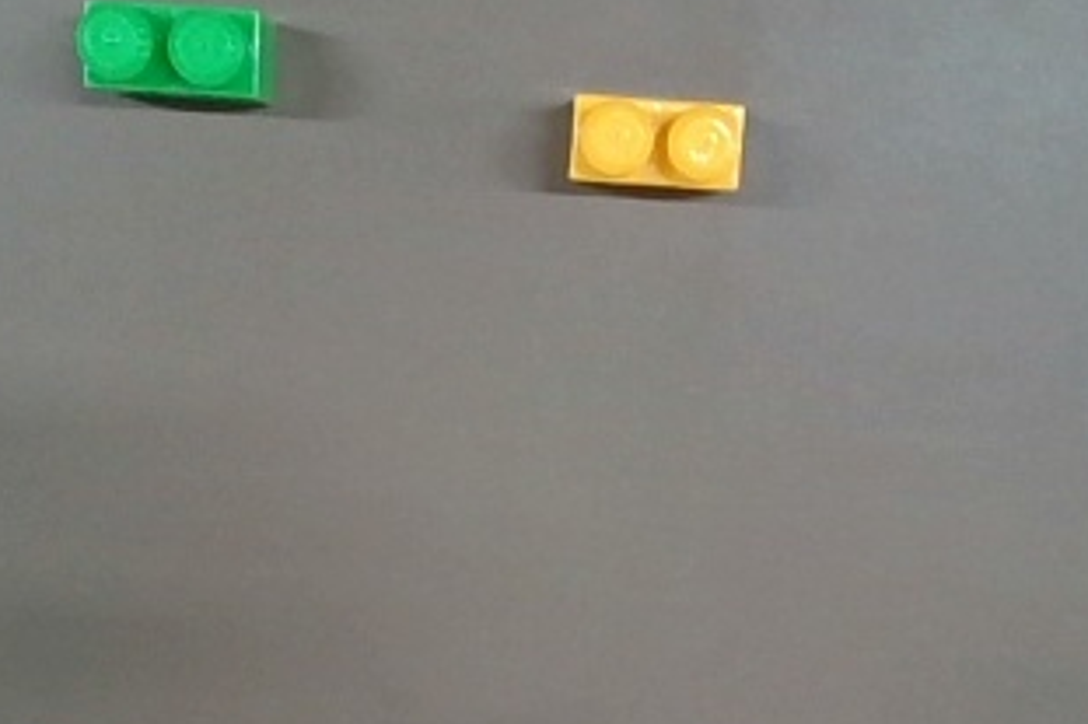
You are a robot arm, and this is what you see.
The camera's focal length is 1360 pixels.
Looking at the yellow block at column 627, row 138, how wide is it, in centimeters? 3.2 cm
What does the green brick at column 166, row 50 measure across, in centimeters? 3.3 cm
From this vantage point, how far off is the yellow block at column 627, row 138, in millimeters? 489 mm
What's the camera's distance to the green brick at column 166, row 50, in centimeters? 48.1 cm
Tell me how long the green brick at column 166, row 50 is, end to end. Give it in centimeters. 6.9 cm
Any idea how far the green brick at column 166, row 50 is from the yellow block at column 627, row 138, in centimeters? 16.8 cm
